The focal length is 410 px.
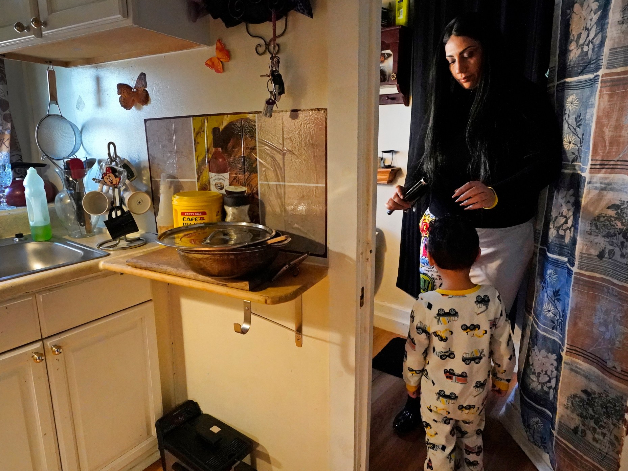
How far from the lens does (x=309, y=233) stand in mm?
1195

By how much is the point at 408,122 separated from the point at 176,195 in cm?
145

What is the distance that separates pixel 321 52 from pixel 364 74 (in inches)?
5.4

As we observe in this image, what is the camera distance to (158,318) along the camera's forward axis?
1475 millimetres

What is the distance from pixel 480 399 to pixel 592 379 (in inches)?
13.1

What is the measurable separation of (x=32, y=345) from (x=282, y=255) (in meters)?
0.74

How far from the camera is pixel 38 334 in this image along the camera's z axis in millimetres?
1124

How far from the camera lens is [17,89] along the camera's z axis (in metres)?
1.75

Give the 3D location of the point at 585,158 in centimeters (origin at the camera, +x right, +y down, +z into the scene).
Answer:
(83, -23, 126)

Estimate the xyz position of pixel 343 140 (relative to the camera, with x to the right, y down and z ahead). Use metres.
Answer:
(0.08, -0.25, 1.05)

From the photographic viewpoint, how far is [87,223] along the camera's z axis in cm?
152

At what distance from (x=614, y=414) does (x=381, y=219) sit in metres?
1.49

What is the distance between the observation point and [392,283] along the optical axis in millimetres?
2562

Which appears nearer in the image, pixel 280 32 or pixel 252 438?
pixel 280 32

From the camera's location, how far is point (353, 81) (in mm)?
1008

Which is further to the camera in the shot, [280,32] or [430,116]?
[430,116]

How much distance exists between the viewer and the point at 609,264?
1193 mm

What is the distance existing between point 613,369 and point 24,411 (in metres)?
1.70

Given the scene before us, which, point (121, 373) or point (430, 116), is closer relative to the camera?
point (121, 373)

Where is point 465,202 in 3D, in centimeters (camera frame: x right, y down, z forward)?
(50, -11, 136)

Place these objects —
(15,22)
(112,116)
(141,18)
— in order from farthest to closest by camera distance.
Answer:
(112,116) → (15,22) → (141,18)

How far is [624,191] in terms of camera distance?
1142 mm

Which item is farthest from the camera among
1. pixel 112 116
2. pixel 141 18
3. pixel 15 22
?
pixel 112 116
